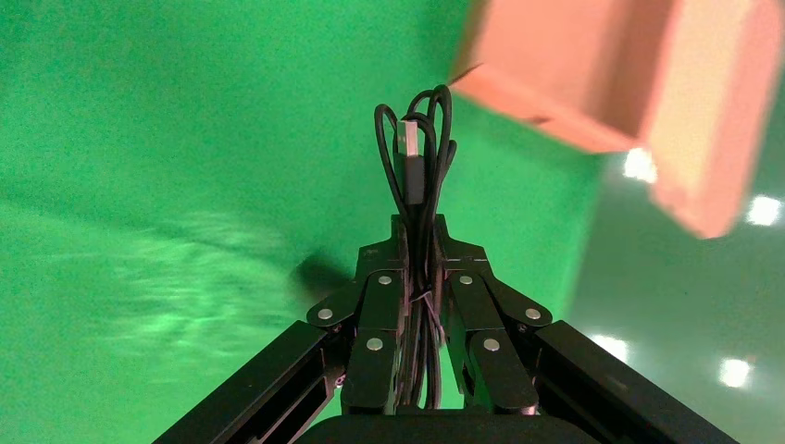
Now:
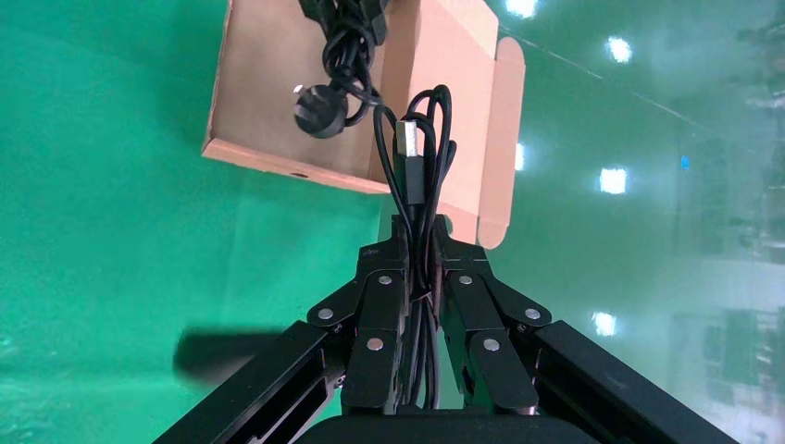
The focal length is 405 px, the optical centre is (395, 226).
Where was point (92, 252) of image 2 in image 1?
[346, 167]
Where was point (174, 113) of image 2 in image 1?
[429, 44]
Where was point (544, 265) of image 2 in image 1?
[766, 273]
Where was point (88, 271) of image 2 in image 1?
[341, 184]
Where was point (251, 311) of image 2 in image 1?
hidden
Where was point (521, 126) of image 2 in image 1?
[767, 104]
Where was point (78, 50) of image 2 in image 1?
out of view
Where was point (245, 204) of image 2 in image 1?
[477, 145]
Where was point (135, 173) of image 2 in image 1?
[390, 97]
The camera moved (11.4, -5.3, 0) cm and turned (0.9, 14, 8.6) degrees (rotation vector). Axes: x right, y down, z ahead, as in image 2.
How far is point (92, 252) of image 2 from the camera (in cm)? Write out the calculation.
Match in image 1: (346, 167)
Lens distortion: small
Without the rotation = (346, 167) rotated by (-0.9, -14, -8.6) degrees = (232, 186)
Parallax in x = 232 - 92 = 140 px
Pixels from centre = 232 - 395 = -163 px
Depth = (focal length × move right - pixels from centre × move ahead) / parallax = (405 × 11.4 - (-163) × 0) / 140 = (4617 - 0) / 140 = 4617 / 140 = 33.0 cm
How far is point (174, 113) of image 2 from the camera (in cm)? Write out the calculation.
Match in image 1: (429, 44)
Lens distortion: small
Without the rotation = (429, 44) rotated by (-0.9, -14, -8.6) degrees = (302, 53)
Parallax in x = 302 - 174 = 128 px
Pixels from centre = 302 - 395 = -93 px
Depth = (focal length × move right - pixels from centre × move ahead) / parallax = (405 × 11.4 - (-93) × 0) / 128 = (4617 - 0) / 128 = 4617 / 128 = 36.1 cm
